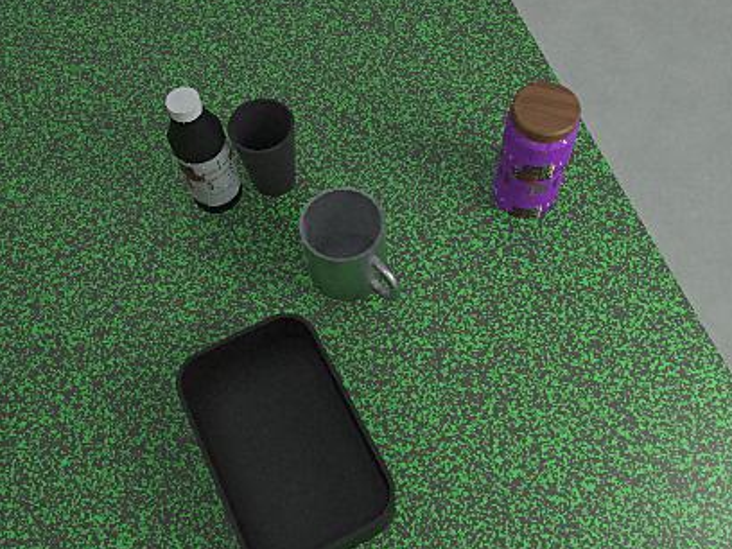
1. Camera-to-cup at (262, 133) range in cm?
80.3 cm.
2. Find the distance between the mug at (347, 235) and the camera. In cm, please.
79.7 cm.
3. Estimate how far from the lens the jar at (535, 148) is. In cm, please.
69.0 cm.
4. Give the depth of the bottle at (201, 153) relative to the camera. In cm, please.
72.4 cm.
5. The spot at pixel (185, 216) is how far from the camera in cm?
82.0 cm.
6. From where this photo was taken, how far away is the spot at pixel (316, 200) in cm?
72.4 cm.
7. Depth reading at the spot at pixel (357, 270) in cm?
71.2 cm.
